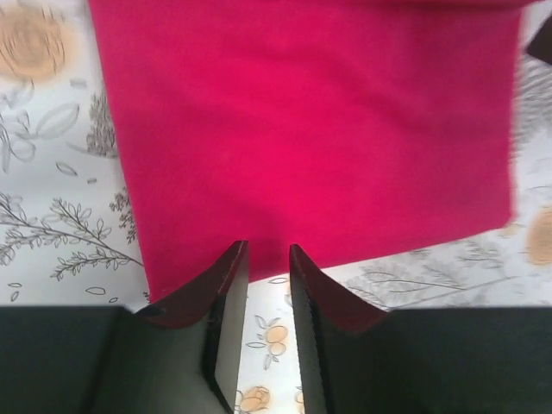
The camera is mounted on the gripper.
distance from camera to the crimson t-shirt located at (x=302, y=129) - 6.8 in
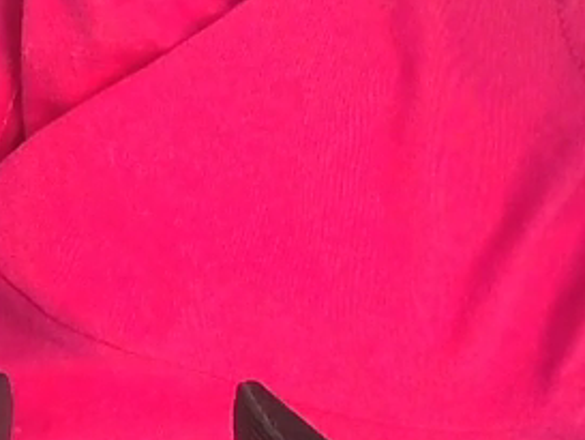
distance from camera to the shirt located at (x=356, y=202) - 8.9 in
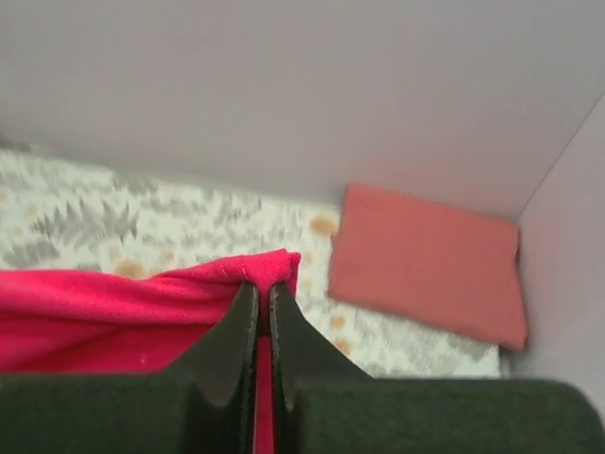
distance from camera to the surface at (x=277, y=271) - 6.1 in
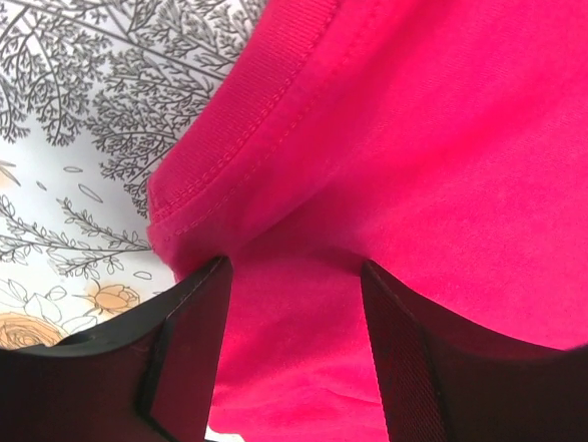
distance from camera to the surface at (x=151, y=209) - 5.1 in
